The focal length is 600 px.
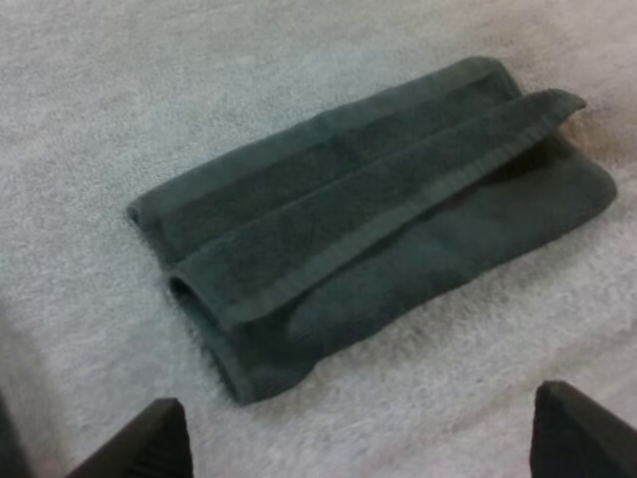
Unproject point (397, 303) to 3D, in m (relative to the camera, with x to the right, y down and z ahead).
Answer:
(0.037, 0.030, 0.335)

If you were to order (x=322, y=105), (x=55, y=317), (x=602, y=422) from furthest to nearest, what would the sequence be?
(x=322, y=105)
(x=55, y=317)
(x=602, y=422)

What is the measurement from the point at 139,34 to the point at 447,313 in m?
0.238

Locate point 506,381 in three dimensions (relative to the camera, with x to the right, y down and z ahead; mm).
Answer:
(97, 73, 339)

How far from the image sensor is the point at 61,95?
0.327 metres

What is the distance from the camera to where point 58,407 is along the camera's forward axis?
0.275 meters

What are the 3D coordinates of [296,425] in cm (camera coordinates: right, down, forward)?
(-1.7, 8.7, 30.0)

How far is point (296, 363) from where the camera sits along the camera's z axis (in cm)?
30.7

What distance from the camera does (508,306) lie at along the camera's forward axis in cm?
35.5

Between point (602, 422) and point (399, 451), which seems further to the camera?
point (399, 451)

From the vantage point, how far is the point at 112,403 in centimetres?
28.1

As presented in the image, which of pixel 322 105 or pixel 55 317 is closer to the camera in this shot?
pixel 55 317

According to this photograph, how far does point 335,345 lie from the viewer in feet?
1.041

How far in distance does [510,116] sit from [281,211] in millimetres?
169

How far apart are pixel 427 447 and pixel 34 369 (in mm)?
194

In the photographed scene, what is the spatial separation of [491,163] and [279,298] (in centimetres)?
16.3

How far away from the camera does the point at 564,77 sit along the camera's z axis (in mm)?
429

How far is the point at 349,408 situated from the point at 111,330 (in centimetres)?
12.3

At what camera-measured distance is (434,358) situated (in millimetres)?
332

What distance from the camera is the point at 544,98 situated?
40.6 centimetres

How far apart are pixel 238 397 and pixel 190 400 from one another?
0.023 m

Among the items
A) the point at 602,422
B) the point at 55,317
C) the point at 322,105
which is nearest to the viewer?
the point at 602,422

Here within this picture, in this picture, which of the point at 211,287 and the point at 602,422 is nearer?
the point at 602,422
